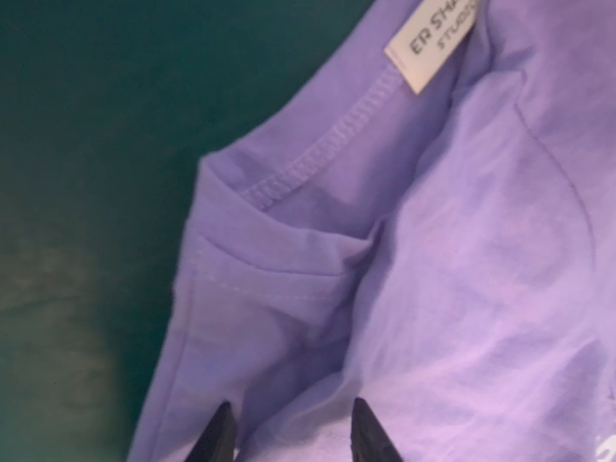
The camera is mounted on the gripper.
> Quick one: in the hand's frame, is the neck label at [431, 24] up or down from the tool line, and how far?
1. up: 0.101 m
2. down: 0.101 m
1.
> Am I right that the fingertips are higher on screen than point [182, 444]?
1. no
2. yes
2.
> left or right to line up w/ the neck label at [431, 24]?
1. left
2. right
2.
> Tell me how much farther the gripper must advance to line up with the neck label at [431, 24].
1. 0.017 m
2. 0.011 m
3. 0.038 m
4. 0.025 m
3.
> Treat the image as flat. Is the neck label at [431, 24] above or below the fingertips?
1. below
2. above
2.
